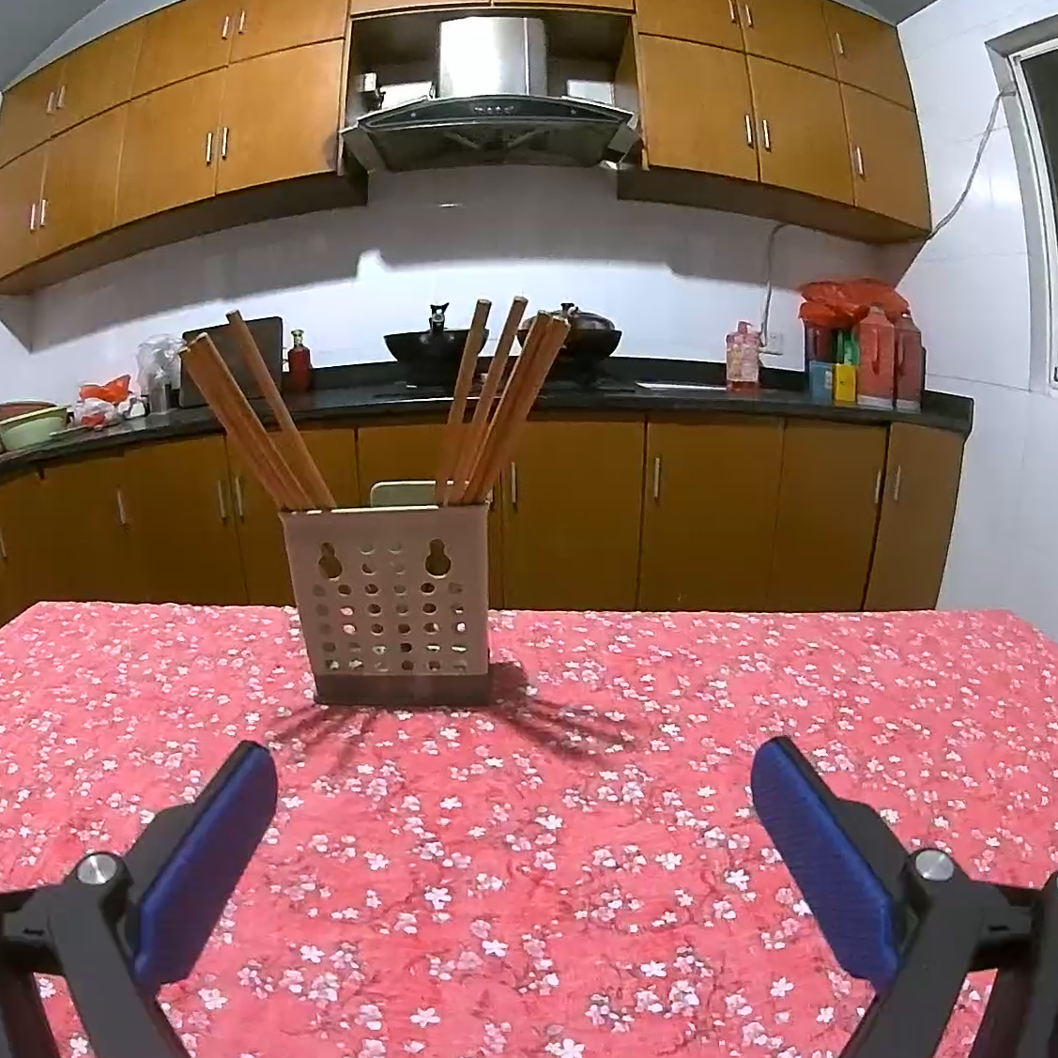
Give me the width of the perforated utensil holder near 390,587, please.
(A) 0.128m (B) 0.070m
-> (A)
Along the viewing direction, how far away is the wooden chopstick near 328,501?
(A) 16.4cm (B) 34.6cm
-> (B)
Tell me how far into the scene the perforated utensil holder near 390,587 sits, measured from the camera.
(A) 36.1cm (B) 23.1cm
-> (A)
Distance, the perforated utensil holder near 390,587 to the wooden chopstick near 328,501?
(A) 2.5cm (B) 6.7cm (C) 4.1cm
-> (B)
